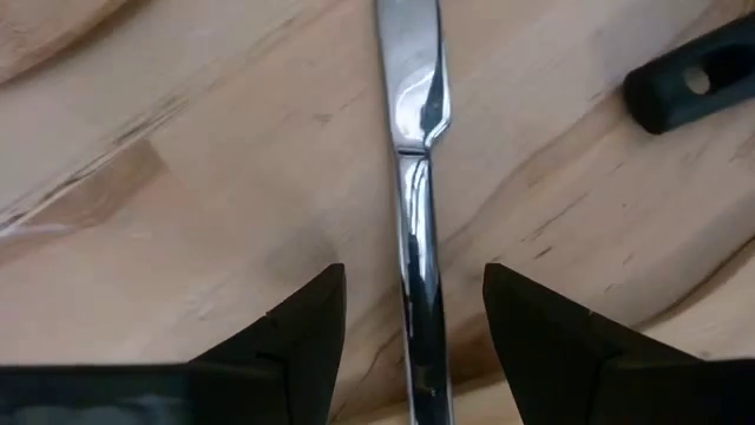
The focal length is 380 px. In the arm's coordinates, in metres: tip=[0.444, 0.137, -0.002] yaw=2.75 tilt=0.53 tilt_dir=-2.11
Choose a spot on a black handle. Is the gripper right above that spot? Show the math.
Black handle: pixel (690, 78)
Spot straight below the gripper: (421, 277)
Offset right in the picture ≈ 0.073 m
Offset up in the picture ≈ 0.054 m
Picture right, in the arm's axes = (cos(yaw), sin(yaw)) = (cos(2.75), sin(2.75)) = (-0.924, 0.382)
Picture up, in the arm's axes = (-sin(yaw), cos(yaw)) = (-0.382, -0.924)
Move = offset right × picture right + offset up × picture up = 0.073 × (-0.924, 0.382) + 0.054 × (-0.382, -0.924) = (-0.088, -0.022) m
New position = tip + move = (0.444, 0.137) + (-0.088, -0.022) = (0.356, 0.115) m
Distance to move = √((-0.088)² + (-0.022)²) = 0.091 m
Lined up (within 0.02 m)? 0.091 ≥ 0.02, so no
